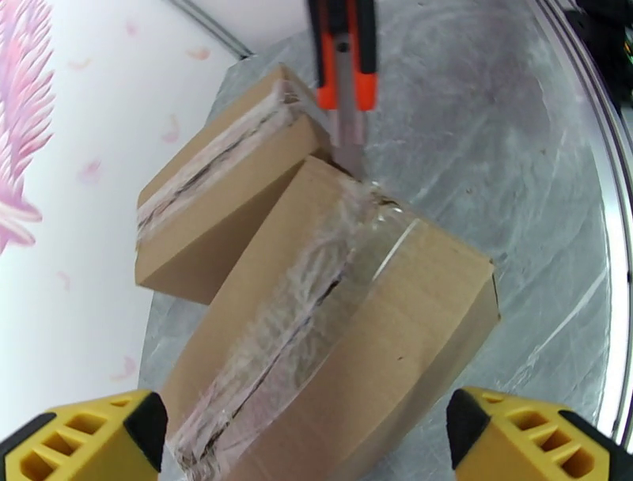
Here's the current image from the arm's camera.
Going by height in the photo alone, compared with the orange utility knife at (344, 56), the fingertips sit lower.
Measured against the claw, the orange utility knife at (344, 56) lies right.
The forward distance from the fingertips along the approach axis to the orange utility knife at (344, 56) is 11.2 cm.
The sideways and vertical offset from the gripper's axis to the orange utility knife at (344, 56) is 1.6 cm right and 10.2 cm up.
